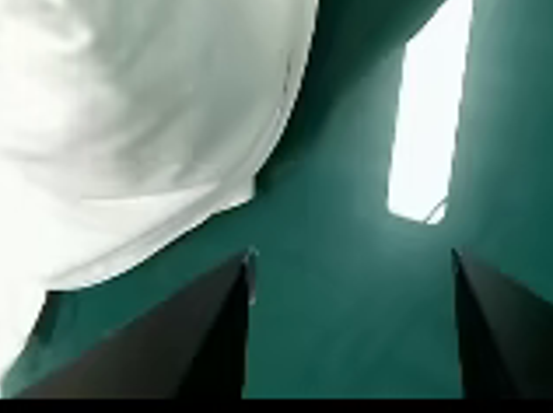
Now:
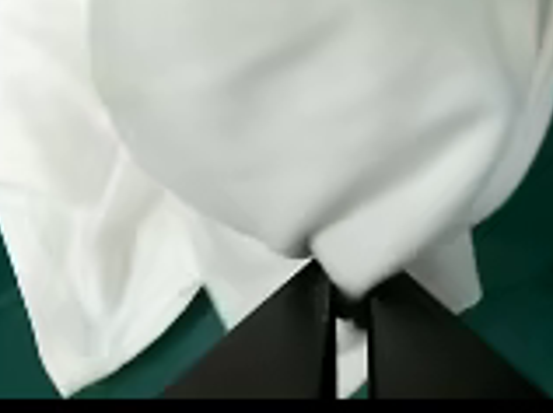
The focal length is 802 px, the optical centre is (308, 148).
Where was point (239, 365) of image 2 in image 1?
on the gripper
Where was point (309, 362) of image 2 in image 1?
on the gripper
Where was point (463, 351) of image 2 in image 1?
on the gripper
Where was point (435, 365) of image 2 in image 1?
on the gripper
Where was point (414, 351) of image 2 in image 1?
on the gripper
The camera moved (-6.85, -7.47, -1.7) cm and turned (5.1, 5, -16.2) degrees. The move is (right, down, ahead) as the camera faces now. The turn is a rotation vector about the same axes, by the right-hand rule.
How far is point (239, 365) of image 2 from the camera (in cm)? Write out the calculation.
Same point in image 1: it moves with the camera, so can't triangulate
Depth ~ 11.1 cm
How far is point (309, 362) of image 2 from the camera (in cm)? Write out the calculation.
Same point in image 1: it moves with the camera, so can't triangulate
Depth ~ 11.3 cm
